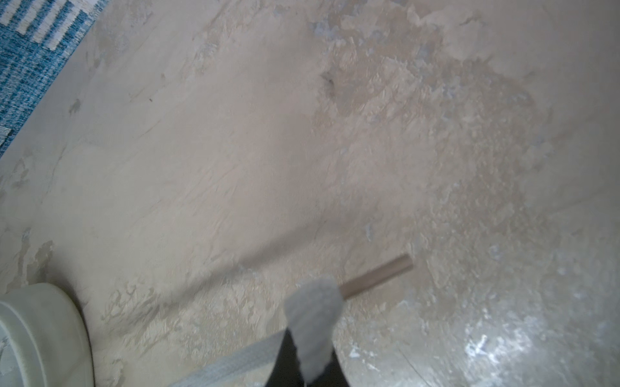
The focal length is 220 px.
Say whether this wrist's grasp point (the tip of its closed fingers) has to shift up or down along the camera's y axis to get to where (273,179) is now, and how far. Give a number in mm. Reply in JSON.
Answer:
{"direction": "up", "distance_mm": 58}

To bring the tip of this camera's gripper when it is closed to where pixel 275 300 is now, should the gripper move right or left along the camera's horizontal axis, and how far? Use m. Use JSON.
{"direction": "left", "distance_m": 0.021}

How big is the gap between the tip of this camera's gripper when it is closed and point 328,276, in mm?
51

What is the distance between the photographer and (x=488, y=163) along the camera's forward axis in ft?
0.396

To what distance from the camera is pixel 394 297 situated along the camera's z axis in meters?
0.129

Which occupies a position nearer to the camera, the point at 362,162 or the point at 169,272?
the point at 362,162

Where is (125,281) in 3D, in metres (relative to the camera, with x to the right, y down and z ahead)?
(-0.168, 0.079, 0.203)

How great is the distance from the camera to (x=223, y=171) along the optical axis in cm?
17.9

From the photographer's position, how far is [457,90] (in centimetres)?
13.0

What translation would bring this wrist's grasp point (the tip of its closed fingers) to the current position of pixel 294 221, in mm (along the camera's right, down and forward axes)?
(-8, -30, 60)

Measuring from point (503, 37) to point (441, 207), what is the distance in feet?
0.320

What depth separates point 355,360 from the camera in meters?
0.132

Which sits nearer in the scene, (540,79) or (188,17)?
(540,79)

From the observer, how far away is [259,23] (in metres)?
0.184

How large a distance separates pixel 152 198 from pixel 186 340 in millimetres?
118

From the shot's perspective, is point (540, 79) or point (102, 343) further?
point (102, 343)

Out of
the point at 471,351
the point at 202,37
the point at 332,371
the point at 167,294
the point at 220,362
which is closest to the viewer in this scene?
the point at 332,371

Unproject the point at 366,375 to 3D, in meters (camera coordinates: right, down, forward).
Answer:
(0.036, 0.103, 0.129)

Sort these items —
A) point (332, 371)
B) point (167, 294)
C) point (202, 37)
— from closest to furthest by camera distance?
point (332, 371)
point (167, 294)
point (202, 37)

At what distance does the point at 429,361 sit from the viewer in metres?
0.120

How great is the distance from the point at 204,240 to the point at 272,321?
3.17 inches

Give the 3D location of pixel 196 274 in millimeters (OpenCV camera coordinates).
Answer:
(-90, 64, 177)

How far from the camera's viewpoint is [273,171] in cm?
16.4

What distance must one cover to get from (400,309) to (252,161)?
0.137 metres

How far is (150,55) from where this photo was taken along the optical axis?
22.7 centimetres

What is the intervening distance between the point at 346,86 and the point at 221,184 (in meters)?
0.119

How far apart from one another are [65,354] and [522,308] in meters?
0.342
